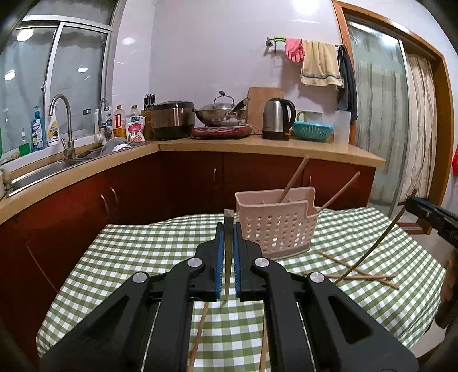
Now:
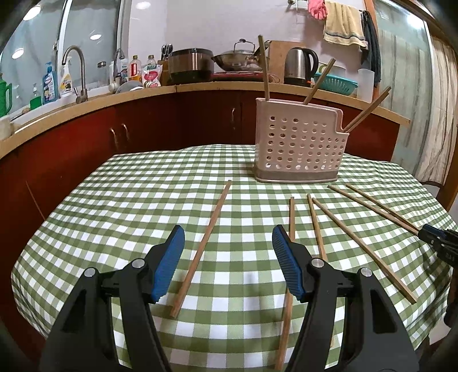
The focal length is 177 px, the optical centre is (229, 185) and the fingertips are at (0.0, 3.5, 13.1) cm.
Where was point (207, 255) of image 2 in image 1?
[205, 346]
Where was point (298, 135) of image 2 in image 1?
[272, 227]
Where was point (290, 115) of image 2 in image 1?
[264, 214]
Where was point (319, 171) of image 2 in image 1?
[292, 248]
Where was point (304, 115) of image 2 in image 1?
[277, 211]
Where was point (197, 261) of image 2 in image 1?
[195, 351]
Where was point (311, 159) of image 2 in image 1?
[285, 242]
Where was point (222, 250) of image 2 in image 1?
[216, 341]
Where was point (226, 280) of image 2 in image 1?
[221, 364]
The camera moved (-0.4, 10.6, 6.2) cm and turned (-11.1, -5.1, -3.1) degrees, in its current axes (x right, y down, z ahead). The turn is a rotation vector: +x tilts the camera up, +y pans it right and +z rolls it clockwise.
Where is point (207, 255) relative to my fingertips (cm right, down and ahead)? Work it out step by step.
Match in image 1: (205, 346)
Lens distortion: too large to triangulate
Estimated depth ~ 18.5 cm
Right of the camera ~ -2.4 cm
Down from the camera ~ 7.8 cm
Offset = (right, down, depth) - fingertips = (-2.4, 7.8, 18.5) - (0.0, 3.5, 13.1) = (-2.4, 4.3, 5.4) cm
Would the fingertips close on that exact spot? no
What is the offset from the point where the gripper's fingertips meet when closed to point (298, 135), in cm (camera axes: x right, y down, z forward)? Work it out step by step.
Match in image 1: (272, 227)
Lens distortion: too large to triangulate
Estimated depth ~ 27.0 cm
Right of the camera ~ 11.5 cm
Down from the camera ~ -8.3 cm
Offset = (right, down, depth) - fingertips = (11.5, -8.3, 27.0) - (0.0, 3.5, 13.1) = (11.5, -11.8, 13.9) cm
Would the fingertips close on that exact spot? no
